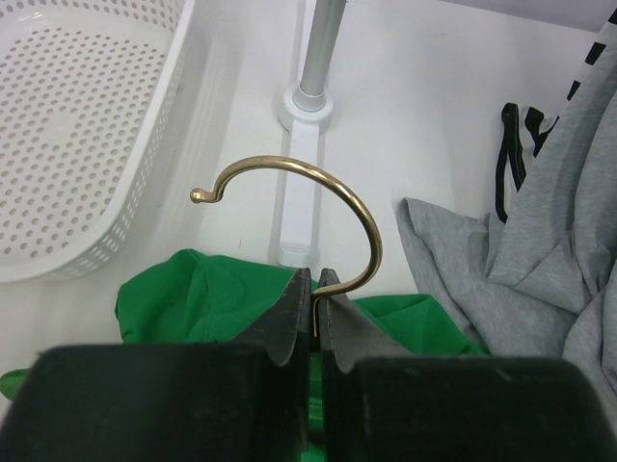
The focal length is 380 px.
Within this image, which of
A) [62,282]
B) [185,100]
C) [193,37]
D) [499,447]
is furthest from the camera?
[193,37]

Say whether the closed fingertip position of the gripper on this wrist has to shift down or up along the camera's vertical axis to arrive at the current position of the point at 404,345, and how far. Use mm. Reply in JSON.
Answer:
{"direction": "down", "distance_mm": 73}

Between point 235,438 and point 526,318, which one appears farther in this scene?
point 526,318

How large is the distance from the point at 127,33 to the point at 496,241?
0.46 metres

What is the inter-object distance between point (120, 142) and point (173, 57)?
0.11 metres

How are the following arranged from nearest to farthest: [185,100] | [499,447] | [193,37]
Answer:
[499,447]
[185,100]
[193,37]

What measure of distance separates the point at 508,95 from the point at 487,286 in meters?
0.29

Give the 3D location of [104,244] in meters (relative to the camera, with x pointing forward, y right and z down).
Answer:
(0.286, -0.160, 0.010)

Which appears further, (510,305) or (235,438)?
(510,305)

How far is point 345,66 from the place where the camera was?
0.47 meters

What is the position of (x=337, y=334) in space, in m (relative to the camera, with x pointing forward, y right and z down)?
(0.085, 0.006, 0.023)

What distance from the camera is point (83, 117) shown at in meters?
0.38

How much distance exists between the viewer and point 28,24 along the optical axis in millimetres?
413

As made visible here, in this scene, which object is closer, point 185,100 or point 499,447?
point 499,447

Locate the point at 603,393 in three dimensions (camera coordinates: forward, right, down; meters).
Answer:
(0.298, 0.231, 0.129)

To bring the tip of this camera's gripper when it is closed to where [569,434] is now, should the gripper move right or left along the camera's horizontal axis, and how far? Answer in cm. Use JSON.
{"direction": "right", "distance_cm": 1.9}

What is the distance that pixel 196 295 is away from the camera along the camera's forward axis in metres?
0.29

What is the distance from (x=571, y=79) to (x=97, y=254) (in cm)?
62.4

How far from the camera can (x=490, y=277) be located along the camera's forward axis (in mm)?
346

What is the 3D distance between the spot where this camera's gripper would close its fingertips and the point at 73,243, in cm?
18.6

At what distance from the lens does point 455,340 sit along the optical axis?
0.31m

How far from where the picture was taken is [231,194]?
37.4cm

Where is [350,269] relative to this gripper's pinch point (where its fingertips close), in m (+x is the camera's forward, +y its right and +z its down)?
(0.211, 0.034, 0.017)

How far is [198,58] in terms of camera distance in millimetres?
441

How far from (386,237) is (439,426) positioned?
0.36 m

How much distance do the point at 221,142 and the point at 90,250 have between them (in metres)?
0.19

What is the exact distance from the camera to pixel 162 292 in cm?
29.1
